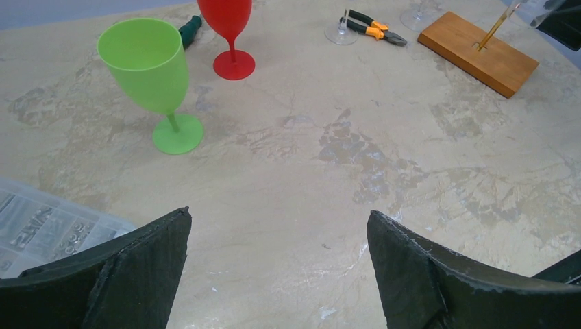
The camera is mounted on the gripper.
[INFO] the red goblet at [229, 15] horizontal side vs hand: Left.
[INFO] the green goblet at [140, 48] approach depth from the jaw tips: 10.0 in.
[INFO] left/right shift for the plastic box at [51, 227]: 10.5 in left.
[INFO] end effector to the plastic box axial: 3.5 in.
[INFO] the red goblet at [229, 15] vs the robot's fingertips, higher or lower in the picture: Higher.
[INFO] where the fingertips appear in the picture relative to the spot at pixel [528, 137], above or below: Below.
